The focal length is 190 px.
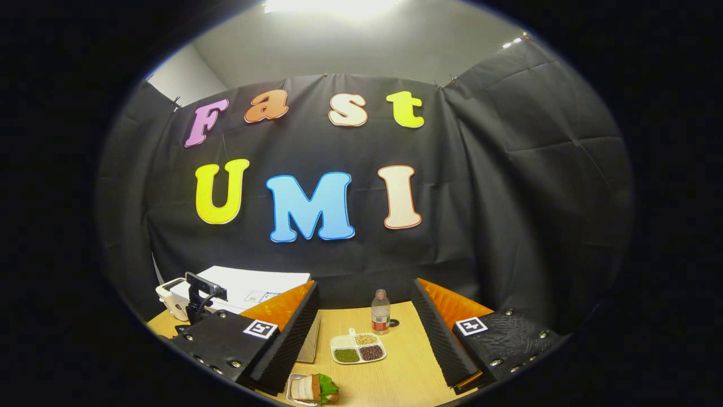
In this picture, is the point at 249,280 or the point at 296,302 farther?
the point at 249,280

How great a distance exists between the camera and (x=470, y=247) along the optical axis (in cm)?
69.1

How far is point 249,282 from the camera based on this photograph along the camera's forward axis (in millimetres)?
417

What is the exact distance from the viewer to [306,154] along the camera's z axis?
686 mm

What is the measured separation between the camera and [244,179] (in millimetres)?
622

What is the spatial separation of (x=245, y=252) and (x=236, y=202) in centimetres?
24.3

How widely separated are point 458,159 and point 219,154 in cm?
109.6

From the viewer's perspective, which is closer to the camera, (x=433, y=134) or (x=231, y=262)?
(x=231, y=262)

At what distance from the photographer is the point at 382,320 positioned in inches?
17.83

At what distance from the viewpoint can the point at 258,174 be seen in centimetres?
64.4

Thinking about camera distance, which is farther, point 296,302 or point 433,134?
point 433,134

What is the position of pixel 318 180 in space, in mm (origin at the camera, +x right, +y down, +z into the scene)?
(-180, -120, 698)

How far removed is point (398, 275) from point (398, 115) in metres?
0.84

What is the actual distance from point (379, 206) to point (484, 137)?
1.973 feet

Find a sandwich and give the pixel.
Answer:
[313, 389]

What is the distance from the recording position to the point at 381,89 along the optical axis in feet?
2.50

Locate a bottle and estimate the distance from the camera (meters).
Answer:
(380,311), 0.454 meters

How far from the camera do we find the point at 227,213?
0.59 meters

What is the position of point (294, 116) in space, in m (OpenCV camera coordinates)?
(-0.307, -0.457, 0.669)
